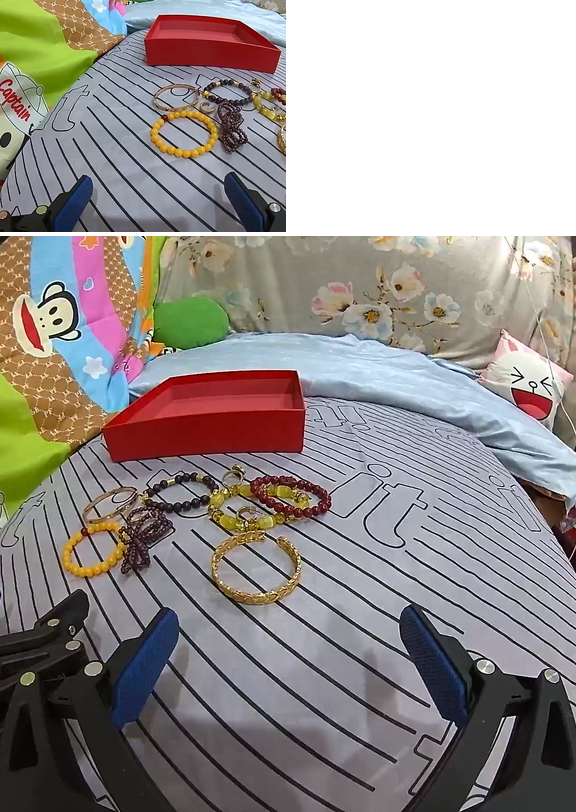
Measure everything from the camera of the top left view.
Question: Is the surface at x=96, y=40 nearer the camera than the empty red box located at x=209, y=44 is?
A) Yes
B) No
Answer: B

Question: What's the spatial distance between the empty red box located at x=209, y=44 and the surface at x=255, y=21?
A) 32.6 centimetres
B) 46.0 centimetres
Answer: B

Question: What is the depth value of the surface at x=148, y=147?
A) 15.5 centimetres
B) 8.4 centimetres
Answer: A

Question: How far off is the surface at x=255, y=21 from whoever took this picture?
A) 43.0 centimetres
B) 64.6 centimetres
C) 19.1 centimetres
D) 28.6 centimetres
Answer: A

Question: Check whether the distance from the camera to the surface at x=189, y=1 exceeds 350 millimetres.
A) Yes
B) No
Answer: A

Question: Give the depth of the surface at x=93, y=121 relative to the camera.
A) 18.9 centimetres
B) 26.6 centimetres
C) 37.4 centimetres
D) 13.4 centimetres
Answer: A

